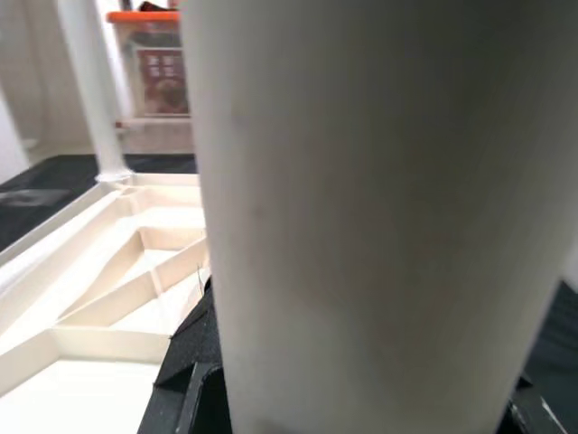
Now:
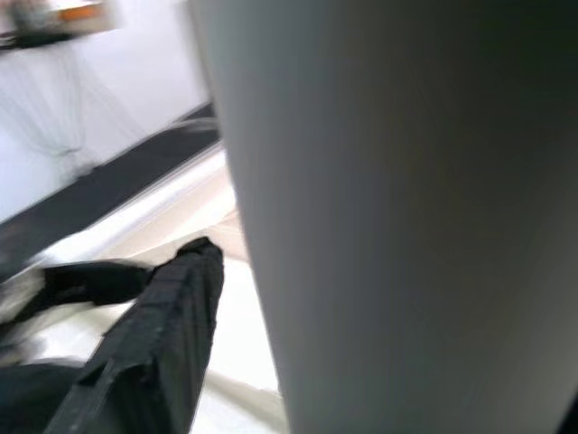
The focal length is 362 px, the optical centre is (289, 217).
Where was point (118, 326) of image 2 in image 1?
on the gripper
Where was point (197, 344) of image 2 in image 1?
on the gripper
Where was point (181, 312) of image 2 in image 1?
on the gripper
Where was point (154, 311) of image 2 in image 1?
on the gripper
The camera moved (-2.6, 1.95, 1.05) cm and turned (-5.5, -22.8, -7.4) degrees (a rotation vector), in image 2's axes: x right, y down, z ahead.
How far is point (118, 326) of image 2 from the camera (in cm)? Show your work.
Same point in image 1: it moves with the camera, so can't triangulate
Depth: about 6.5 cm
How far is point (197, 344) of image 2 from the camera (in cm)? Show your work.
Same point in image 1: it moves with the camera, so can't triangulate
Depth: about 7.5 cm
